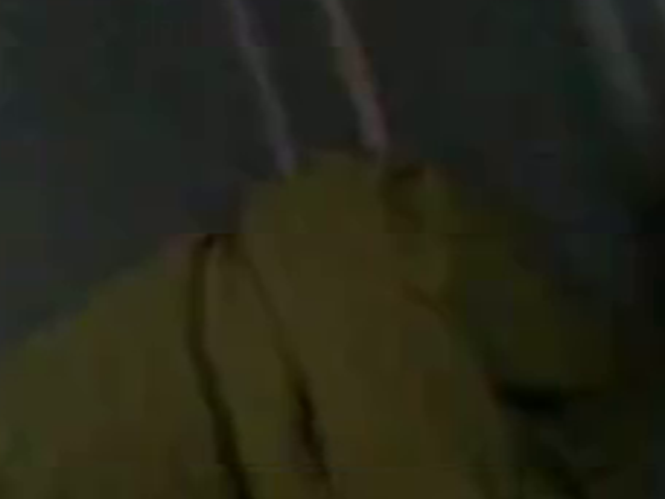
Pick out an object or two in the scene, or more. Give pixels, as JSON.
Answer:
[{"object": "clothes", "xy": [275, 445]}]

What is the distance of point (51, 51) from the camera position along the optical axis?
0.21 meters

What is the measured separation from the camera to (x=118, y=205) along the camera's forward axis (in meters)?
0.21

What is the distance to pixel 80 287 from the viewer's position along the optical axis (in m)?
0.20

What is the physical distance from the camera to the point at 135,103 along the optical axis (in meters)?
0.21

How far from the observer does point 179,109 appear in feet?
0.68

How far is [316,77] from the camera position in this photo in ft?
0.68

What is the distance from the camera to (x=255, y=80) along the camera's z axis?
0.21 metres
